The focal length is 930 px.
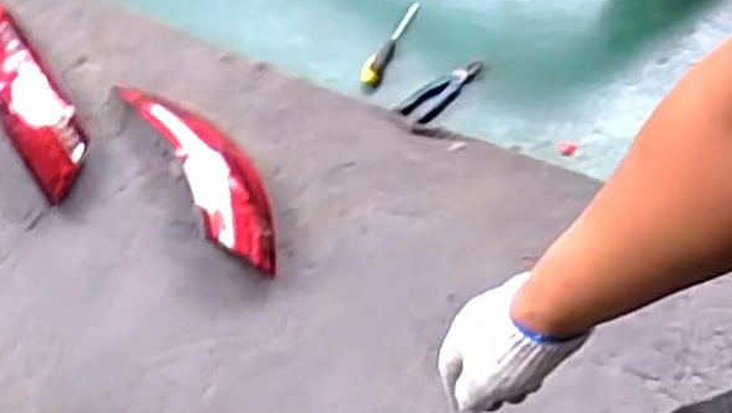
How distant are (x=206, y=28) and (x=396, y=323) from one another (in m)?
0.692

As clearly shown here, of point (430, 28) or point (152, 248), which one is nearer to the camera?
point (152, 248)

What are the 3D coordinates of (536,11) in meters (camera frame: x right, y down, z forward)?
(0.333, -0.380, 1.815)

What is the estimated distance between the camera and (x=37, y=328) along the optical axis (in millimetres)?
1476

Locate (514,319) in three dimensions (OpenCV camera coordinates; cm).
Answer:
(10.4, 8.0, 65.4)

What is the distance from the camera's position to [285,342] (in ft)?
4.798

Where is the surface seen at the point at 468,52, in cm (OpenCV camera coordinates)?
(19.3, -28.9, 174.2)

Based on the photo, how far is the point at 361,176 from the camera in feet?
5.305

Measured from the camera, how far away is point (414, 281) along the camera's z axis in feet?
5.021

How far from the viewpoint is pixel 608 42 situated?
5.756 feet

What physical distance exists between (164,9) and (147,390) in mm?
729

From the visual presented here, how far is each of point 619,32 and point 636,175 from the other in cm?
132.0

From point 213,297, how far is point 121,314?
0.509ft

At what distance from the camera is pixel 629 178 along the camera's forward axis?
0.528m

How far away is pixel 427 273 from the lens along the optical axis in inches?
60.65

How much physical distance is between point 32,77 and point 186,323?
52.4 centimetres

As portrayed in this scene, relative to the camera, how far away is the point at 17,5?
173.2cm

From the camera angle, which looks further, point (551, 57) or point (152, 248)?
point (551, 57)

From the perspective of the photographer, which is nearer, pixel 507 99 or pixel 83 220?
pixel 83 220

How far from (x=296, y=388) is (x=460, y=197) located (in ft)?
1.438

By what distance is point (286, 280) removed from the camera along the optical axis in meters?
1.515
